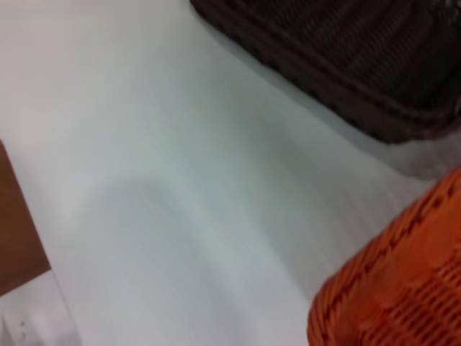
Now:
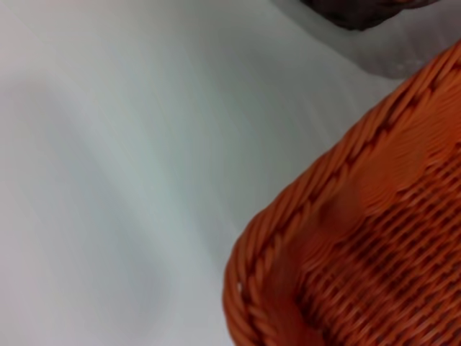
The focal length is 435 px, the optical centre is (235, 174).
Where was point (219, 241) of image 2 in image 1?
[290, 306]
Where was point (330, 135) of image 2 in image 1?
[376, 224]
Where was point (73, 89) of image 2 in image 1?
[180, 187]
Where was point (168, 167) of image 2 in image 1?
[249, 246]
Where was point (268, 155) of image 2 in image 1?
[326, 238]
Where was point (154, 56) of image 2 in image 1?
[239, 163]
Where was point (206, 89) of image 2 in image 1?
[277, 187]
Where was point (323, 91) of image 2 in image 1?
[368, 189]
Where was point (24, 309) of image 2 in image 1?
out of view
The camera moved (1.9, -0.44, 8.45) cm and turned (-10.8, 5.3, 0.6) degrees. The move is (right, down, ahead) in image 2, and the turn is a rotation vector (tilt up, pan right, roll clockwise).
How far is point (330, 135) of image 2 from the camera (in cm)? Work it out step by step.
In image 1: (376, 224)
Lens distortion: small
With the camera's turn undone = (376, 224) rotated by (10.8, -5.3, -0.6) degrees = (332, 140)
Disparity in y = 140 - 135 = 5 px, too small to triangulate
Estimated depth ≈ 26.4 cm
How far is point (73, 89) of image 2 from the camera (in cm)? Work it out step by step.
In image 1: (180, 187)
Lens distortion: small
With the camera's turn undone = (180, 187) rotated by (10.8, -5.3, -0.6) degrees = (137, 105)
Disparity in x = 137 - 73 = 64 px
Pixels from centre = 137 - 235 = -98 px
Depth = (focal length * move right - pixels from centre * move ahead) / disparity = (435 * 1.9 - (-98) * 8.45) / 64 = (826.5 - (-828.1)) / 64 = 1654.6 / 64 = 25.9 cm
